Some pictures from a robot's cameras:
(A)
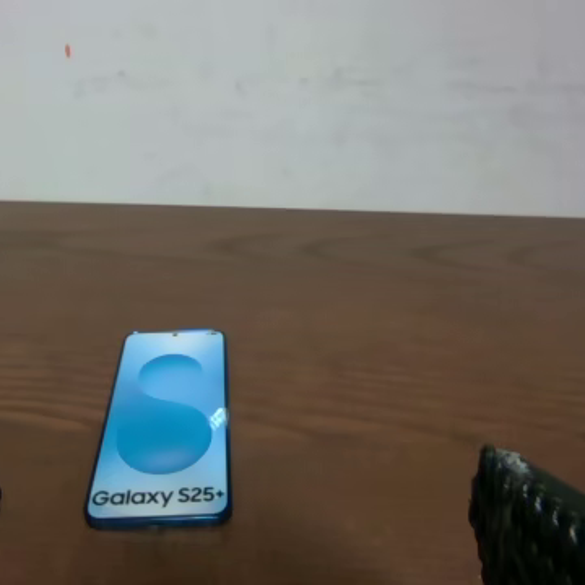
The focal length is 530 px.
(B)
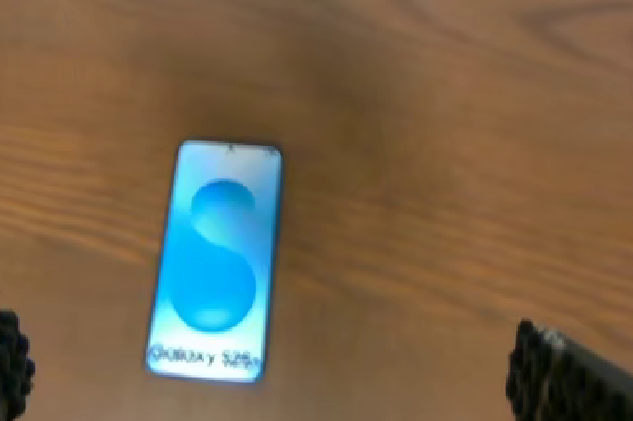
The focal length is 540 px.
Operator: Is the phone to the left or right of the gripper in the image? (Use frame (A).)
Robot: Left
